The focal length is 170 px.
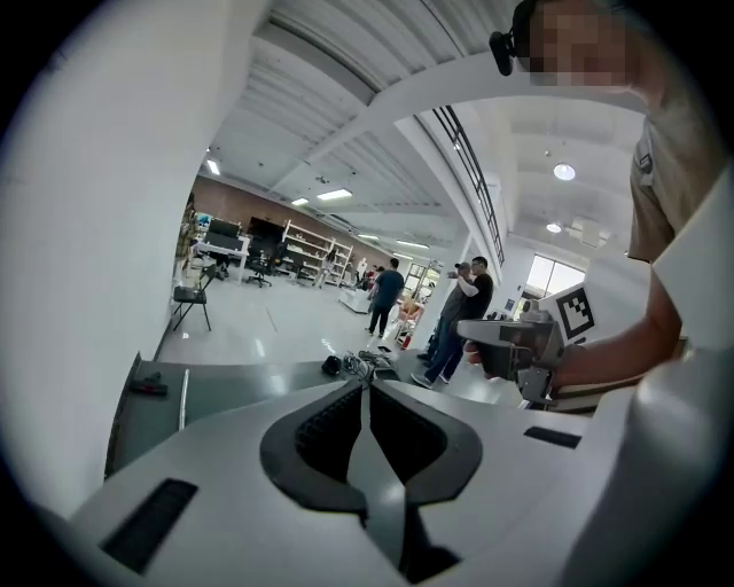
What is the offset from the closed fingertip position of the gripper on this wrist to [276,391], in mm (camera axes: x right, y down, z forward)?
(-675, 673, 1023)

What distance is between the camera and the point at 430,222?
12.765 ft

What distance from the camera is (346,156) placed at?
89.36 inches

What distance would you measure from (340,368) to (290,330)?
139.4 centimetres

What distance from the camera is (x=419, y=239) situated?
4978 mm

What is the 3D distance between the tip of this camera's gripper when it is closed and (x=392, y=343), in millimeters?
3820

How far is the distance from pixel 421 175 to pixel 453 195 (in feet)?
1.891

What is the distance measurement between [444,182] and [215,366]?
300.2 centimetres

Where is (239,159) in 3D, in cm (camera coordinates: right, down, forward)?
(-298.8, -322.9, 293.1)

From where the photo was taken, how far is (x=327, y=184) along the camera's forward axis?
11.542 ft

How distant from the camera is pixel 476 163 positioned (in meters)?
2.439

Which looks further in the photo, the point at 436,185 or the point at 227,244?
the point at 227,244

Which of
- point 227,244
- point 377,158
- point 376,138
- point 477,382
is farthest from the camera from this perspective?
point 227,244

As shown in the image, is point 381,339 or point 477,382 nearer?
point 477,382

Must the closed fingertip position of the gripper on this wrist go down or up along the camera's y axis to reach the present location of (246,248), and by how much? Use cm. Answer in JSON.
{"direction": "up", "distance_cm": 109.9}

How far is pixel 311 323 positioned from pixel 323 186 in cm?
320.4

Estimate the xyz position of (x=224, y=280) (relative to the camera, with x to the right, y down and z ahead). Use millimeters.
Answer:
(-3280, -360, 3384)

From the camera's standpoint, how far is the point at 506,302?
19.550 feet

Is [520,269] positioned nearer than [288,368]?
No

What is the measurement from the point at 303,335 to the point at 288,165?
3.462m

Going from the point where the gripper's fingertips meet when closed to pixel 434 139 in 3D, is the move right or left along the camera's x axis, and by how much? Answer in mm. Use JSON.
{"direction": "right", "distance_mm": 734}

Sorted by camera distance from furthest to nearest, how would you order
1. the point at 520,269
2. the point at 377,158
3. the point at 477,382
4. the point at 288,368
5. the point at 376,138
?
the point at 520,269
the point at 477,382
the point at 377,158
the point at 376,138
the point at 288,368

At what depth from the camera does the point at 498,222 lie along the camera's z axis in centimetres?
477.2

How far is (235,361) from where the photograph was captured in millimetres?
1539

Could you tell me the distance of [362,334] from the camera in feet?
12.019

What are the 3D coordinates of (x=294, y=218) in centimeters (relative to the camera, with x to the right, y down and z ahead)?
(-250.6, -273.6, 558.0)

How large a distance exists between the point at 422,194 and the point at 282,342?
3300 millimetres
